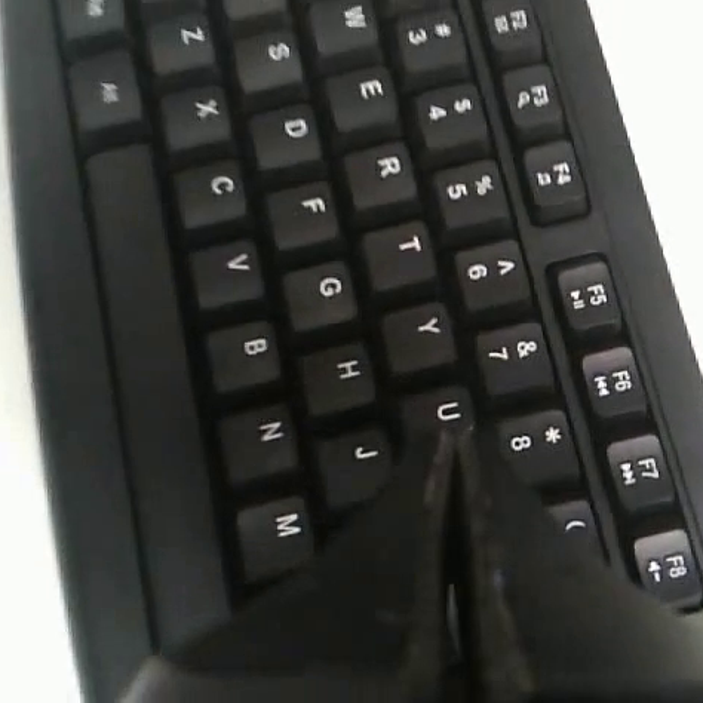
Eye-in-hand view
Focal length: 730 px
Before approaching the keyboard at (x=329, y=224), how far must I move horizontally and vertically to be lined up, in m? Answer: Left 0.026 m, up 0.036 m
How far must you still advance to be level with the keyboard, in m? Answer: Roughly 0.058 m
